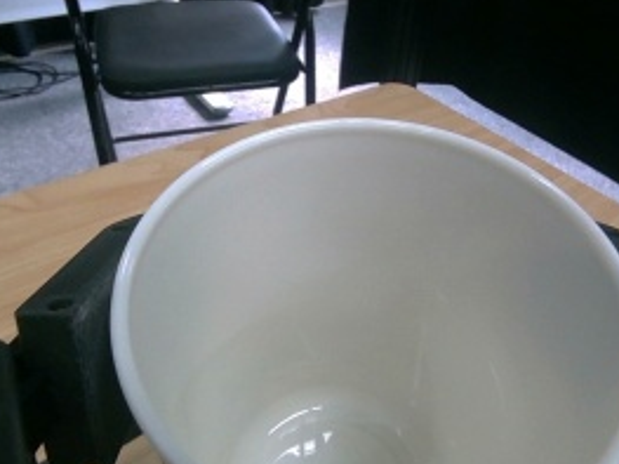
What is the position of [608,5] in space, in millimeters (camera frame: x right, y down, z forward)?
(617, -467, 1042)

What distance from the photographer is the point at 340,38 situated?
2.125 metres

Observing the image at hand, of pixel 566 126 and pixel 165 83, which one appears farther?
pixel 566 126

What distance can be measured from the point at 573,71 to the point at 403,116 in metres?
0.899

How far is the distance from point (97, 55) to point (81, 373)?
994mm

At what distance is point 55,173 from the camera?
138.9cm

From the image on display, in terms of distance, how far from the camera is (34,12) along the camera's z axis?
1607mm

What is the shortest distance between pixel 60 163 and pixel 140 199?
4.039 feet

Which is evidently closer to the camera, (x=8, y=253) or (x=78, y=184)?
(x=8, y=253)

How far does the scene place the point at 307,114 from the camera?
0.449 metres

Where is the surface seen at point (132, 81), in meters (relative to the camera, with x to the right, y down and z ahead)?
(-0.305, -0.260, 0.879)

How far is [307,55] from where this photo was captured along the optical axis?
3.288 ft

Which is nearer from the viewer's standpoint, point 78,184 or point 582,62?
point 78,184

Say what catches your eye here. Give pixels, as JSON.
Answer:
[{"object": "white cup", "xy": [377, 323]}]

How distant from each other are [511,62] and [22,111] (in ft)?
4.759

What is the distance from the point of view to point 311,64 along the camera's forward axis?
1.009 metres

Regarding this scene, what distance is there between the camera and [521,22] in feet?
3.973

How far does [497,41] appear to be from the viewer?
1283mm
